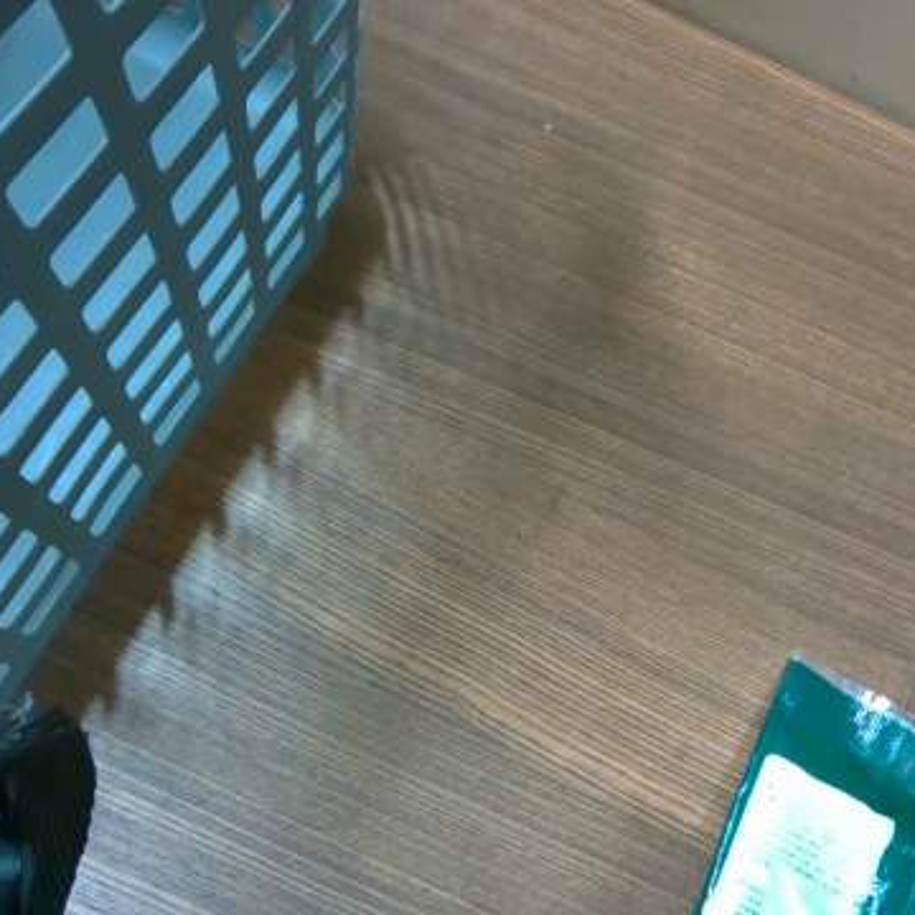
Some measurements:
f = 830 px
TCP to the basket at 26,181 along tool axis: 0.094 meters.
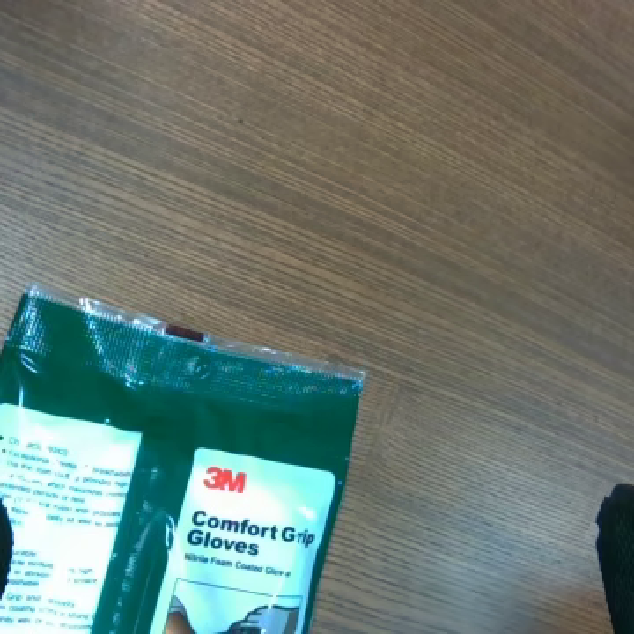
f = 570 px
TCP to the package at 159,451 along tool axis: 0.097 meters.
